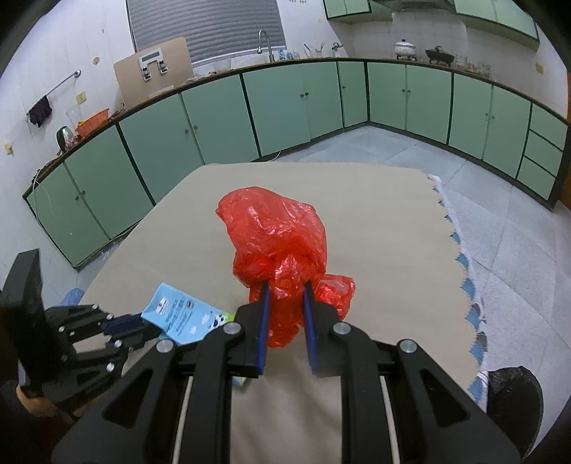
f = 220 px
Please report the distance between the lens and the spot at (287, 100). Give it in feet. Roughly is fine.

about 5 feet

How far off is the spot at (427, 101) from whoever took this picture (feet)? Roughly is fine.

about 4 feet

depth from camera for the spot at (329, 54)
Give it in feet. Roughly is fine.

about 6 feet

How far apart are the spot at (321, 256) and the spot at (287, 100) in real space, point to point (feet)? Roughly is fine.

about 5 feet

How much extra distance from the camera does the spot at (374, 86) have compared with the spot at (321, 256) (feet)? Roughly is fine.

about 5 feet

